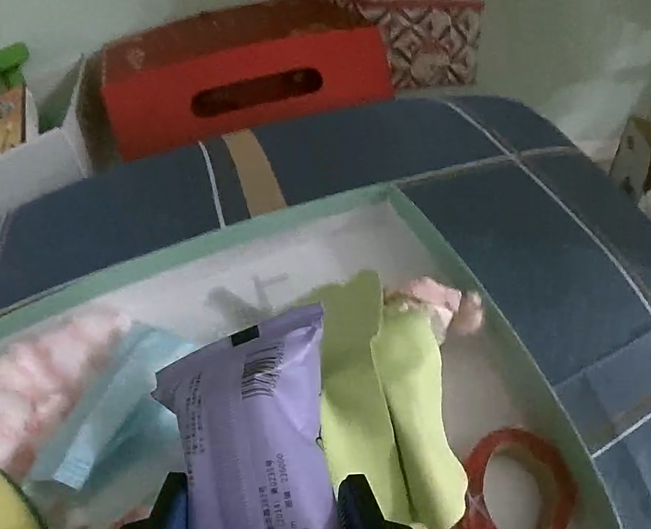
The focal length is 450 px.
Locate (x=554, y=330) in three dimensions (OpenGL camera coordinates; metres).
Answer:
(0.131, -0.030, -0.231)

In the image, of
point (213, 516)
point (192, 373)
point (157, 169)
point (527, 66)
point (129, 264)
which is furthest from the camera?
point (527, 66)

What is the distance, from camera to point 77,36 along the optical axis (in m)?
0.572

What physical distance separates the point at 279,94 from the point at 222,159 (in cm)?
17.7

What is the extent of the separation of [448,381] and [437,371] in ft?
0.185

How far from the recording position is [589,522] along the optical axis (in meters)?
0.150

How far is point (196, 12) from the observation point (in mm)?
629

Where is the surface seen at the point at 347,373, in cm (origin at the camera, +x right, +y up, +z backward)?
(0.7, -3.5, -14.3)

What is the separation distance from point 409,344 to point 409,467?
0.047m

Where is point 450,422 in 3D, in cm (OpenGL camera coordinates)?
(6.1, -7.1, -19.8)

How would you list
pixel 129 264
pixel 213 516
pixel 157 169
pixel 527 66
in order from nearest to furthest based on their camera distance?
pixel 213 516 < pixel 129 264 < pixel 157 169 < pixel 527 66

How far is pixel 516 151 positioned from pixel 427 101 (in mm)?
114

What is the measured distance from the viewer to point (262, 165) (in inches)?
14.04

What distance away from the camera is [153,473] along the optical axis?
0.133 meters

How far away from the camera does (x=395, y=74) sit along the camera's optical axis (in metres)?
0.617

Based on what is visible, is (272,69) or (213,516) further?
(272,69)

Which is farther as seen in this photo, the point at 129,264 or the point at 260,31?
the point at 260,31

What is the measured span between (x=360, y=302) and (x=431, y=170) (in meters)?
0.185

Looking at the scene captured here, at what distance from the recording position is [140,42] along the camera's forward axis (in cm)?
54.2

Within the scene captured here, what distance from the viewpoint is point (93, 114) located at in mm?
533

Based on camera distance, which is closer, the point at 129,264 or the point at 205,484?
the point at 205,484

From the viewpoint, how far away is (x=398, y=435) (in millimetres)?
140

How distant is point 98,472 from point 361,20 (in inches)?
22.76
